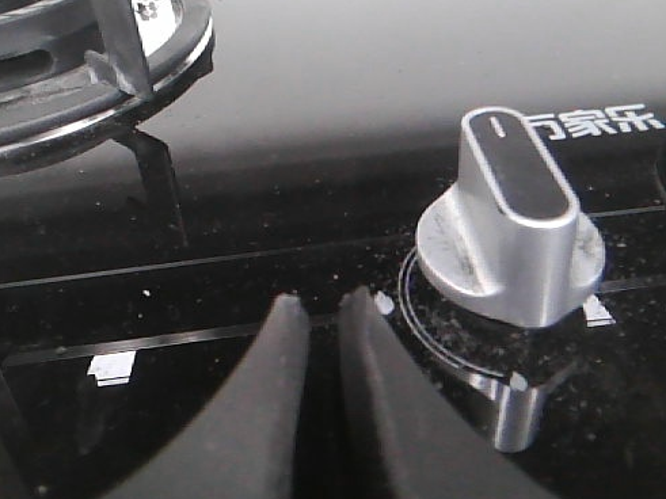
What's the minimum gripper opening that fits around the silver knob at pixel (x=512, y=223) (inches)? 1.6
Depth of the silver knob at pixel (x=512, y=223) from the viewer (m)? 0.132
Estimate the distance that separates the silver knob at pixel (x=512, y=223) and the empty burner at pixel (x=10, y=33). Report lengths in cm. 21.0
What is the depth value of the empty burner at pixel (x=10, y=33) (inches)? 10.1
